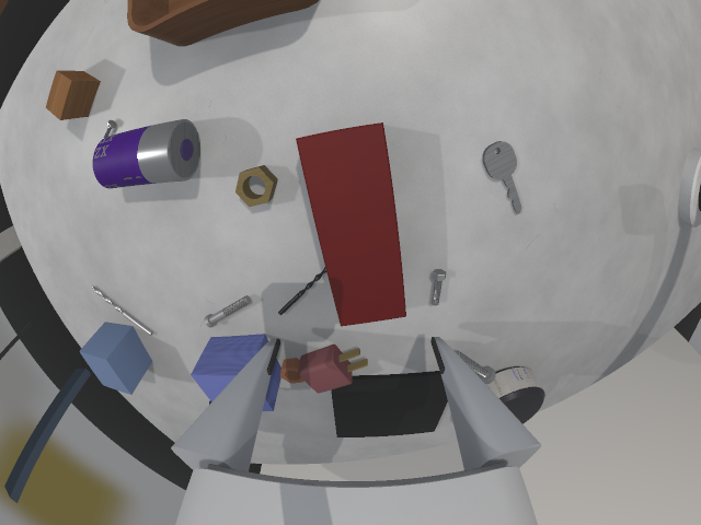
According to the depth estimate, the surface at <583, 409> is 15.1 inches from the camera.
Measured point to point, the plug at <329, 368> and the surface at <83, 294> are 10.1 inches apart.
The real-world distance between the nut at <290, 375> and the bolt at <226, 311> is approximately 3.0 inches.
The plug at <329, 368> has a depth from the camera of 7.0 inches.
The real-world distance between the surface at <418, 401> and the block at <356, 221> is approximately 7.4 inches.
